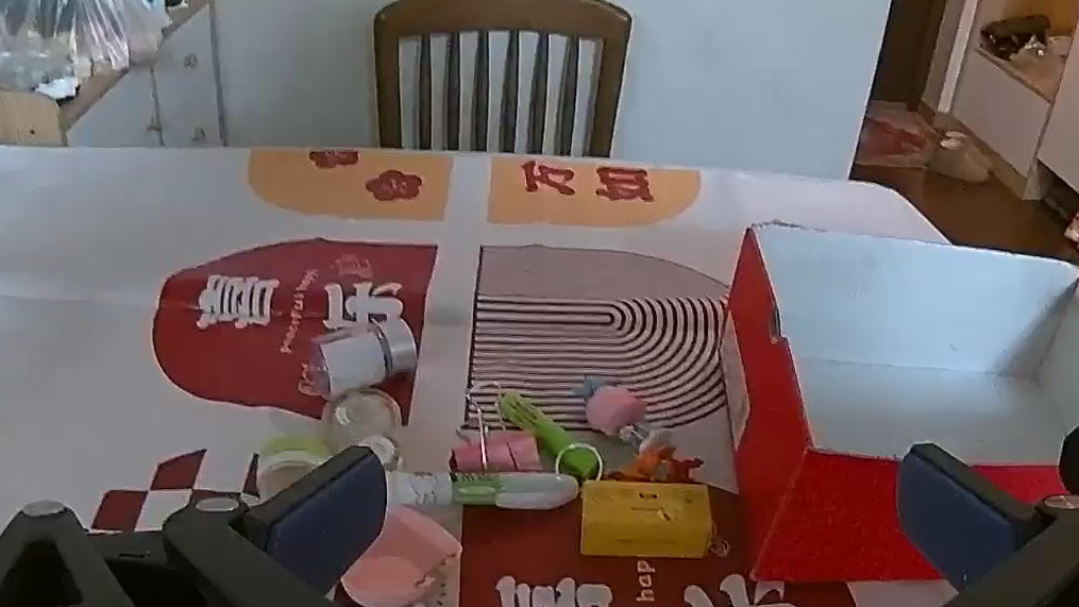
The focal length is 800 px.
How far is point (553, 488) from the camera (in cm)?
44.5
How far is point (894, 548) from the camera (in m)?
0.405
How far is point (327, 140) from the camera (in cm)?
143.4
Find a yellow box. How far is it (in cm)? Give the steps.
Location: (625, 517)
Endpoints: (582, 517), (711, 522)
Size in pixels = √((711 - 582)² + (522 - 517)²) = 129 px
True size ≈ 7.1 cm
Depth = focal length · true size / size in pixels = 800 · 7.1 / 129 = 44.0 cm
